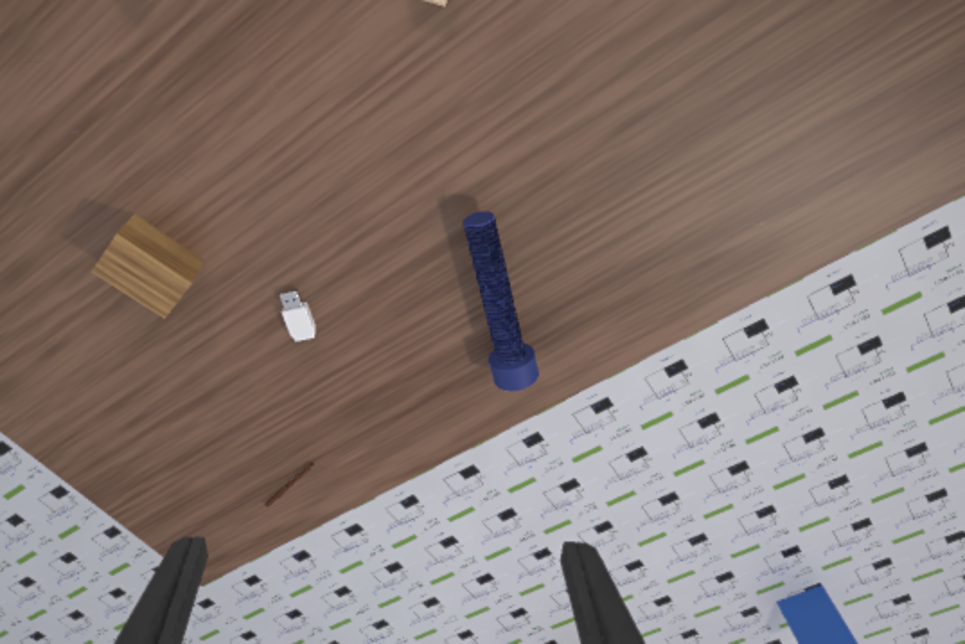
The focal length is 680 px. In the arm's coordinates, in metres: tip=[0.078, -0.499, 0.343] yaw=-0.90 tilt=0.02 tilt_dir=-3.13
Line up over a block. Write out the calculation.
Block: at (148, 265)
Where the gripper would land: (402, 113)
Gap right in the image: about -0.151 m
Gap up in the image: about -0.083 m
Image right, in the arm's axes = (cos(yaw), sin(yaw)) = (cos(-0.90), sin(-0.90)) = (0.622, -0.783)
Image up, in the arm's axes = (-sin(yaw), cos(yaw)) = (0.783, 0.622)
Move = gap right * image right + gap up * image up = -0.151 * (0.622, -0.783) + (-0.083) * (0.783, 0.622) = (-0.159, 0.067) m
New position = tip + move = (0.078, -0.499) + (-0.159, 0.067) = (-0.081, -0.432) m
Distance to move = sqrt((-0.159)^2 + 0.067^2) = 0.173 m
Lined up before moving (within 0.02 m)? 0.173 >= 0.02, so no
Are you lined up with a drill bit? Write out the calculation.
Drill bit: at (283, 490)
Where the gripper would land: (402, 113)
Gap right in the image: about -0.091 m
Gap up in the image: about -0.294 m
Image right, in the arm's axes = (cos(yaw), sin(yaw)) = (cos(-0.90), sin(-0.90)) = (0.622, -0.783)
Image up, in the arm's axes = (-sin(yaw), cos(yaw)) = (0.783, 0.622)
Move = gap right * image right + gap up * image up = -0.091 * (0.622, -0.783) + (-0.294) * (0.783, 0.622) = (-0.287, -0.112) m
New position = tip + move = (0.078, -0.499) + (-0.287, -0.112) = (-0.209, -0.611) m
Distance to move = sqrt((-0.287)^2 + (-0.112)^2) = 0.308 m
Lined up (within 0.02 m)? 0.308 >= 0.02, so no
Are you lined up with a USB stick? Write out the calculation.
USB stick: at (297, 315)
Where the gripper would land: (402, 113)
Gap right in the image: about -0.068 m
Gap up in the image: about -0.130 m
Image right, in the arm's axes = (cos(yaw), sin(yaw)) = (cos(-0.90), sin(-0.90)) = (0.622, -0.783)
Image up, in the arm's axes = (-sin(yaw), cos(yaw)) = (0.783, 0.622)
Move = gap right * image right + gap up * image up = -0.068 * (0.622, -0.783) + (-0.130) * (0.783, 0.622) = (-0.144, -0.028) m
New position = tip + move = (0.078, -0.499) + (-0.144, -0.028) = (-0.066, -0.527) m
Distance to move = sqrt((-0.144)^2 + (-0.028)^2) = 0.147 m
Lined up (within 0.02 m)? 0.147 >= 0.02, so no
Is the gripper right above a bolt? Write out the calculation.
Bolt: at (498, 306)
Where the gripper would land: (402, 113)
Gap right in the image: about 0.062 m
Gap up in the image: about -0.112 m
Image right, in the arm's axes = (cos(yaw), sin(yaw)) = (cos(-0.90), sin(-0.90)) = (0.622, -0.783)
Image up, in the arm's axes = (-sin(yaw), cos(yaw)) = (0.783, 0.622)
Move = gap right * image right + gap up * image up = 0.062 * (0.622, -0.783) + (-0.112) * (0.783, 0.622) = (-0.049, -0.118) m
New position = tip + move = (0.078, -0.499) + (-0.049, -0.118) = (0.029, -0.617) m
Distance to move = sqrt((-0.049)^2 + (-0.118)^2) = 0.128 m
Lined up (within 0.02 m)? 0.128 >= 0.02, so no
